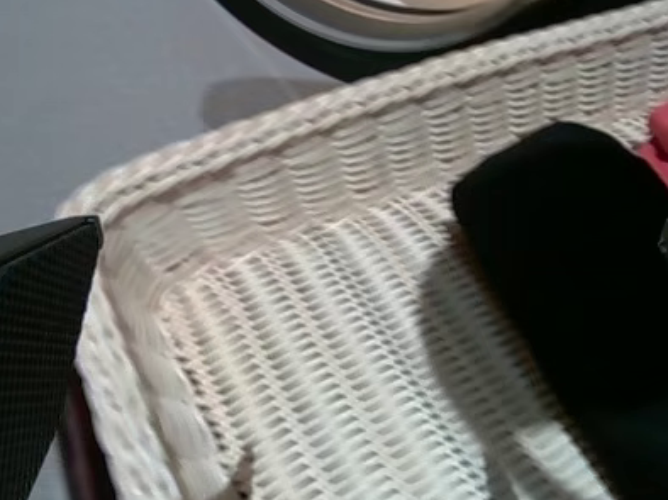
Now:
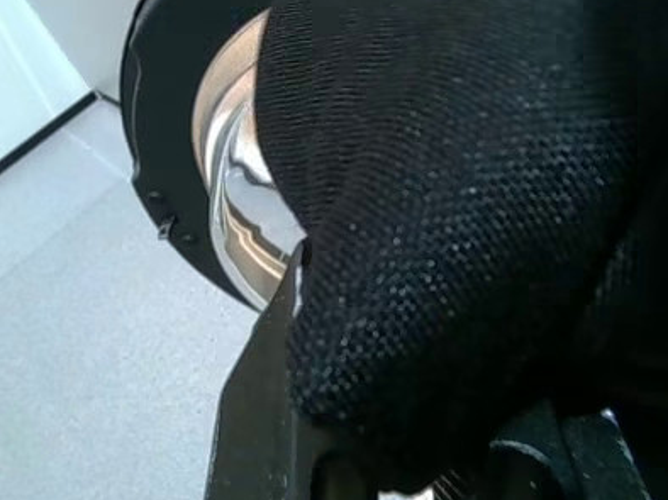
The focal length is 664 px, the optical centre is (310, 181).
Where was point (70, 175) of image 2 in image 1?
out of view
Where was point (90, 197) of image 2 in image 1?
out of view
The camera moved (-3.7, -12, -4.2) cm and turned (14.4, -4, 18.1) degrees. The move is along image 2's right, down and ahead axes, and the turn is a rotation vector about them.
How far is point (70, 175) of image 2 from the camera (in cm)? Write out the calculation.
In image 1: out of view, so can't triangulate
Depth ≈ 160.6 cm
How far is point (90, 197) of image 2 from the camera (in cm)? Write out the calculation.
In image 1: out of view, so can't triangulate
Depth ≈ 148.1 cm
